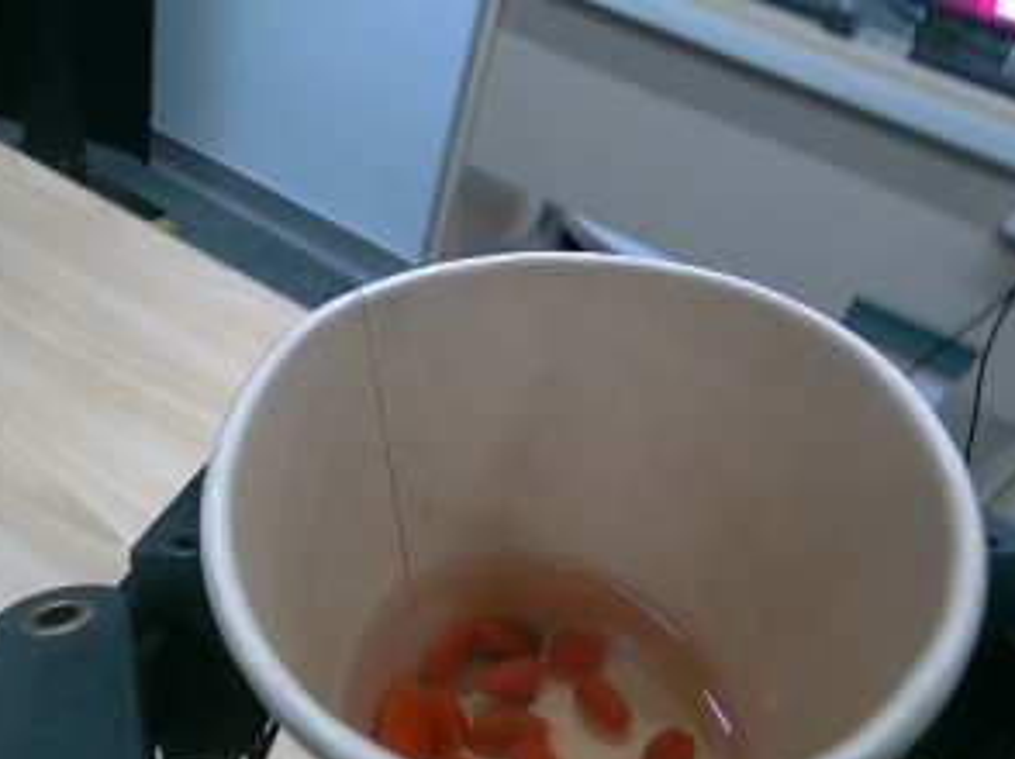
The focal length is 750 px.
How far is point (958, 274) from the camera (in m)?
1.19
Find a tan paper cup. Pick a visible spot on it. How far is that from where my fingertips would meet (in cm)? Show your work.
Where the fingertips would meet: at (544, 457), depth ≈ 11.2 cm
Tan paper cup: at (605, 415), depth ≈ 11.6 cm
Ahead = object depth - fingertip depth = 11.6 - 11.2 = 0.4 cm
Right of the fingertips ≈ 1.0 cm
Down from the fingertips ≈ -0.6 cm
Total distance = √(ahead² + right² + down²) = √(0.4² + 1.0² + (-0.6)²) = 1.2 cm
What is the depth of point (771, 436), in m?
0.10
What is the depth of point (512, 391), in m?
0.11
